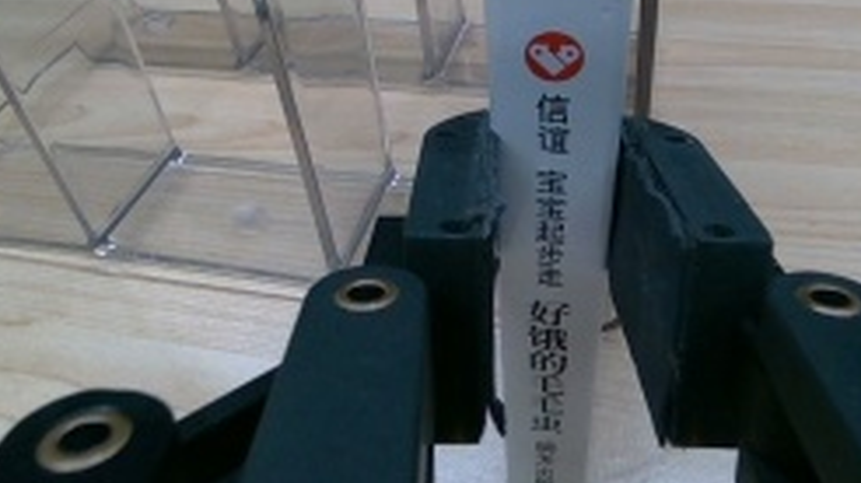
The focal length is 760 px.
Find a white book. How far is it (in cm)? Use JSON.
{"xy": [582, 82], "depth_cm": 8.7}
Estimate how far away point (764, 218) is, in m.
0.227
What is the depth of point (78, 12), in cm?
21.4
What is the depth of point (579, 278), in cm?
10.4
